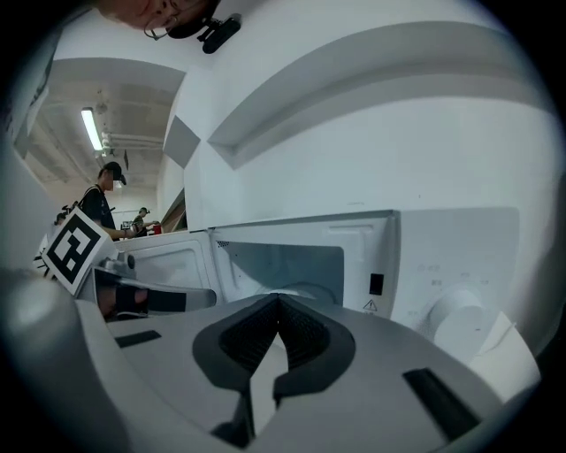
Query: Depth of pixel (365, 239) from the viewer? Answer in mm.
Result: 108 mm from the camera.
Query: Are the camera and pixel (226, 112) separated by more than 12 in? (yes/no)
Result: Yes.
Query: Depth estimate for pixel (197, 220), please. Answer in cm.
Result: I'd estimate 64.5 cm.
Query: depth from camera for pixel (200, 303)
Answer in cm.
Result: Roughly 13.4 cm from the viewpoint.
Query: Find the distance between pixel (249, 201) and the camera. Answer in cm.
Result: Roughly 63.7 cm.
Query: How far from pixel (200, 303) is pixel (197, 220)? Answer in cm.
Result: Estimated: 63.1 cm.
